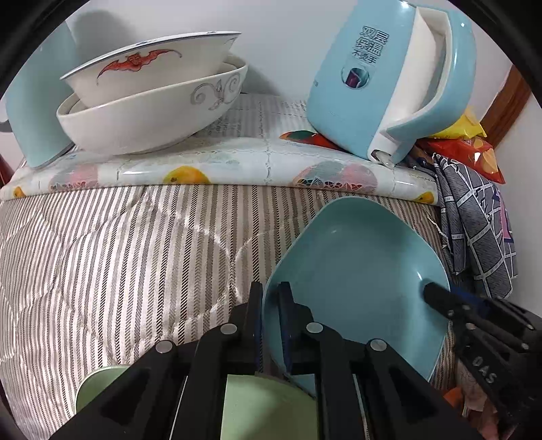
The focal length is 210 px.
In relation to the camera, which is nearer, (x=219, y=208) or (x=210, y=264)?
(x=210, y=264)

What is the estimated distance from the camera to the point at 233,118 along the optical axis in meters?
0.215

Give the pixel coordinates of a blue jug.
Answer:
(37, 112)

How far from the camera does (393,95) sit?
13.0 centimetres

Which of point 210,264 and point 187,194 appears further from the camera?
point 187,194

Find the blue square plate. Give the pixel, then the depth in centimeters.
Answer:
[359,271], 14.8 centimeters

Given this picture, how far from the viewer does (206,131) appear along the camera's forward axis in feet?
0.643

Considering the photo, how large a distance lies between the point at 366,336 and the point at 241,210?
135mm

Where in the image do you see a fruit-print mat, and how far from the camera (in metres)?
[237, 166], 0.150 metres

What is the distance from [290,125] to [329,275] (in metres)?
0.182

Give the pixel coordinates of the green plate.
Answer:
(268, 406)

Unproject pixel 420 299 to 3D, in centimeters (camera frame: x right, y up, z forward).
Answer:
(13.1, -5.5, 13.8)

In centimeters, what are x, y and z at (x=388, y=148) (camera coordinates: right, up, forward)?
(12.2, 8.9, 17.3)

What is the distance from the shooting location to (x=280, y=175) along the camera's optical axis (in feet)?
0.512

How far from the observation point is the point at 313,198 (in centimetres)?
17.7

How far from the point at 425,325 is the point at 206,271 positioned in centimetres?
17.7

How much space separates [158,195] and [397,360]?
0.611ft

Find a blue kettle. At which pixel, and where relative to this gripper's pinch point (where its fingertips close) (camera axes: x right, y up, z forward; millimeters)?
[390, 85], offset (109, 169, -5)

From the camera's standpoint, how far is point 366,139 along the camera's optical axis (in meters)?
0.179

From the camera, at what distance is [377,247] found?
0.157m

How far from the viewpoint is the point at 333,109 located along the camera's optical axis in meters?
0.181

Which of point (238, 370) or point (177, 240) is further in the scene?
point (177, 240)
